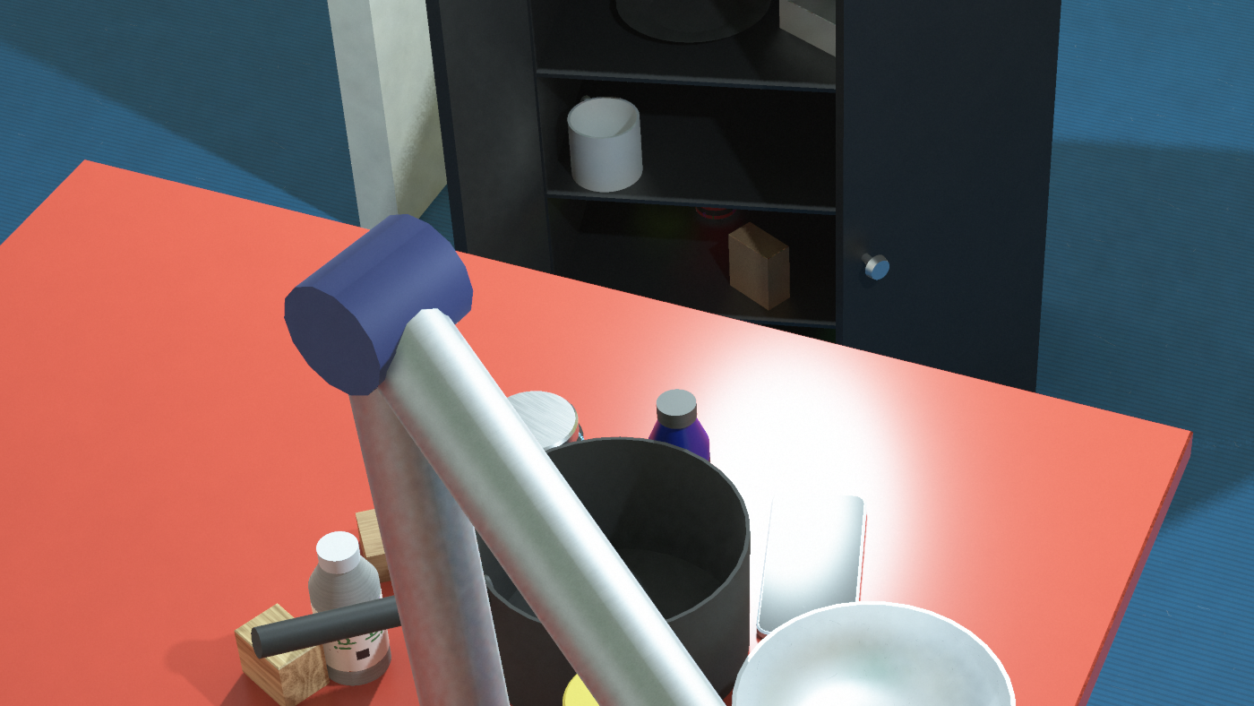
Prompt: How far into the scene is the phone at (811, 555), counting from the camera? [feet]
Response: approx. 6.6 feet

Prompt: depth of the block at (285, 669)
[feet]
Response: approx. 6.2 feet

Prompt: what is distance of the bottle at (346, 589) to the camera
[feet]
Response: approx. 6.2 feet

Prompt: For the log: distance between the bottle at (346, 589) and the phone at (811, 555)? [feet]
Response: approx. 1.2 feet

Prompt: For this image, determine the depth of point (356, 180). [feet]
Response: approx. 11.8 feet

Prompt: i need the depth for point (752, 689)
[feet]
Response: approx. 6.1 feet

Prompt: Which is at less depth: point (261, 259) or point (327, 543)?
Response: point (327, 543)

